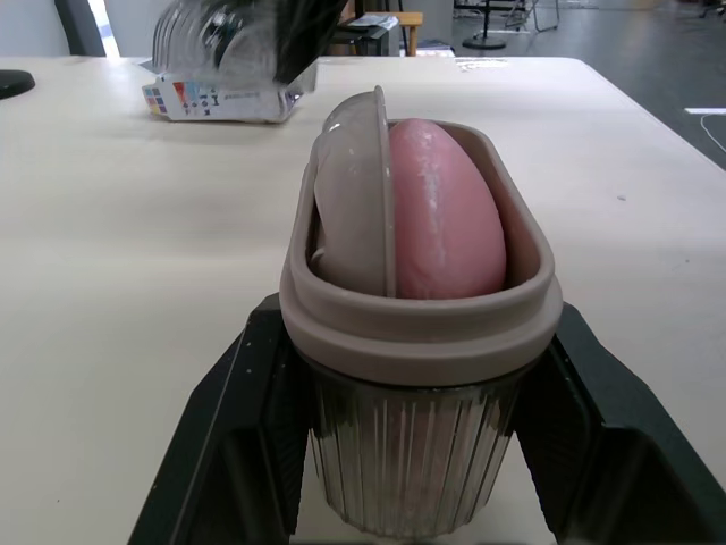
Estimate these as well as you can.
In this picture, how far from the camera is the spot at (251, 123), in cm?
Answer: 35.9 centimetres.
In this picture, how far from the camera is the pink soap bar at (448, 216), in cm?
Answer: 6.5 centimetres.
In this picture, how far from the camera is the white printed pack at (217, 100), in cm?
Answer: 34.8 centimetres.
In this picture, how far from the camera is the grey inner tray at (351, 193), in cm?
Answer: 6.5 centimetres.
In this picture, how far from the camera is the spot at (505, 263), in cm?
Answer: 7.2 centimetres.
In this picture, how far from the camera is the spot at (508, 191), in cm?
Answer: 7.6 centimetres.
